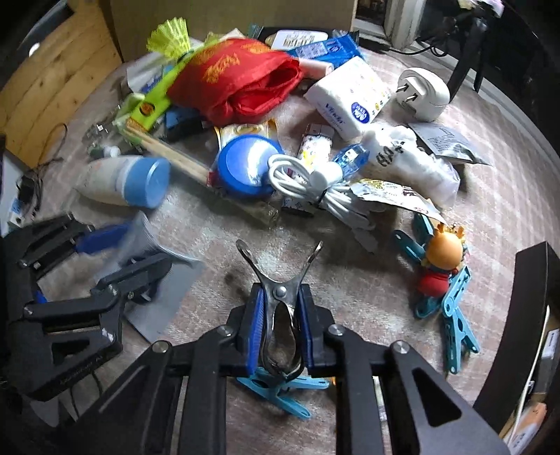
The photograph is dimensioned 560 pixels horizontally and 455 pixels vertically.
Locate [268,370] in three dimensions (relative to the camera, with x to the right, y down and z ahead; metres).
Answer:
(-0.006, 0.074, 0.100)

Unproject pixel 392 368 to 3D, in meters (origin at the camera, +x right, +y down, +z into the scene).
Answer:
(0.039, 0.047, 0.057)

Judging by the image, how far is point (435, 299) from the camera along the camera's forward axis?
0.378 ft

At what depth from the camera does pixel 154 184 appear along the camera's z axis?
0.143 meters

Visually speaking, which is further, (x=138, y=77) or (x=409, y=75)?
(x=138, y=77)

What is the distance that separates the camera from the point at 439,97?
0.423 feet

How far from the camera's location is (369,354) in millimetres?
66

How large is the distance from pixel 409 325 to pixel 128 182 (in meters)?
0.233

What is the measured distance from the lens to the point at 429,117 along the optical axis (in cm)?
15.6

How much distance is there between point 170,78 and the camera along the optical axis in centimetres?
17.2

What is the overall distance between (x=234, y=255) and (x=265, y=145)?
7.9cm

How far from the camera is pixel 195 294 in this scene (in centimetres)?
13.6

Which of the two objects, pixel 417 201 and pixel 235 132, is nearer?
pixel 417 201

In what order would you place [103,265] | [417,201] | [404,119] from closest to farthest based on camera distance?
[417,201], [103,265], [404,119]

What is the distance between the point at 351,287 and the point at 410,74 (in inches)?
7.87

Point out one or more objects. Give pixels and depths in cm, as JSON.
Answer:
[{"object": "desk", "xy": [350, 273], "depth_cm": 13.3}, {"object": "metal clip", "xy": [282, 315], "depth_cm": 12.6}]

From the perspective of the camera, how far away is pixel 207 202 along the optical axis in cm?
15.6

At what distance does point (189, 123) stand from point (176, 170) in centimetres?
5.3
